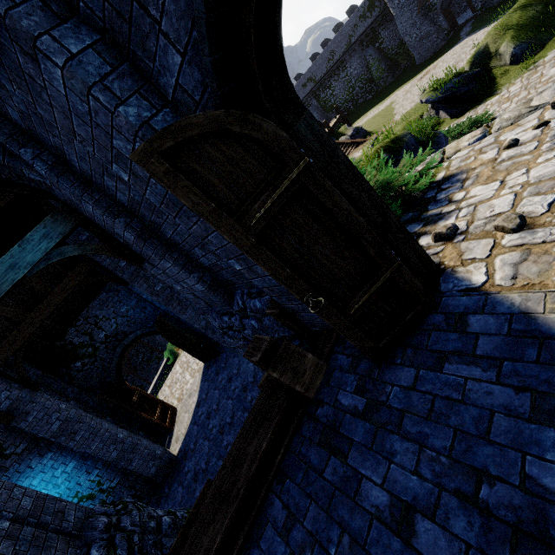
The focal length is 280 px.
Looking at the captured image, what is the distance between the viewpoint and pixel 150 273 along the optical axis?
34.6ft

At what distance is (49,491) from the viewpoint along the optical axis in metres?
8.70

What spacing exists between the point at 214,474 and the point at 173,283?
6.18 meters

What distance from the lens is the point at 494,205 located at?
293cm

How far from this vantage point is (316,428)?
2.76 metres

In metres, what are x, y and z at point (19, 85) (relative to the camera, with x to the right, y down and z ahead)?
(-2.18, -1.62, 2.35)

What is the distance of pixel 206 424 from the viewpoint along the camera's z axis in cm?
1048

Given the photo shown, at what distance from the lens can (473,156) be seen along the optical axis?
13.2 feet

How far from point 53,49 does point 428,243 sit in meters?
3.74

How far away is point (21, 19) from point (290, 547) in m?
4.21

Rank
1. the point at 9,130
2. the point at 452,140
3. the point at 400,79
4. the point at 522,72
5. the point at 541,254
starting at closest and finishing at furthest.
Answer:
1. the point at 541,254
2. the point at 9,130
3. the point at 452,140
4. the point at 522,72
5. the point at 400,79

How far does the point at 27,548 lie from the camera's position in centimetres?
398

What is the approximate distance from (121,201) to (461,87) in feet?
57.4

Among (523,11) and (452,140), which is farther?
(523,11)

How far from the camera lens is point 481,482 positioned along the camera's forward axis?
5.37 feet

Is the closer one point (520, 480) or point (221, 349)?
point (520, 480)

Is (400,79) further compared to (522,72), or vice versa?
(400,79)

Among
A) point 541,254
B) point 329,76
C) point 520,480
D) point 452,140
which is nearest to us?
point 520,480

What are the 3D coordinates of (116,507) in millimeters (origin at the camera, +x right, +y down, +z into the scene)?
(-3265, 4673, 5633)

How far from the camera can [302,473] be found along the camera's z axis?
8.44 ft

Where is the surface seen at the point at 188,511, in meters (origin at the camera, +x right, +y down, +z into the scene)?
(-2.05, 5.39, 6.39)

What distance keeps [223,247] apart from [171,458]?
10622 millimetres

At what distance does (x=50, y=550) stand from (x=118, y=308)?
32.1ft
